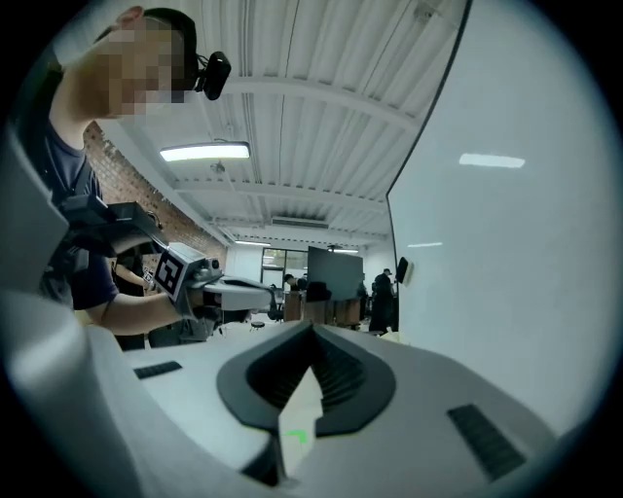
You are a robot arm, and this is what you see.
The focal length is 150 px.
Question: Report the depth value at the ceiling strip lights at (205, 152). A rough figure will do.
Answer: The ceiling strip lights at (205, 152) sits about 51 inches away.

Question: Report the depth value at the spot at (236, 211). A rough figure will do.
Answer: The spot at (236, 211) sits about 138 inches away.

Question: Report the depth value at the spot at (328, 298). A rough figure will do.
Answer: The spot at (328, 298) sits about 78 inches away.

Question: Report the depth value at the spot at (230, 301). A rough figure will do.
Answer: The spot at (230, 301) sits about 7 inches away.

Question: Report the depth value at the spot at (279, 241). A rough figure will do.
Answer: The spot at (279, 241) sits about 183 inches away.

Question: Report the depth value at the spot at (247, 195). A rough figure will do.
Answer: The spot at (247, 195) sits about 112 inches away.

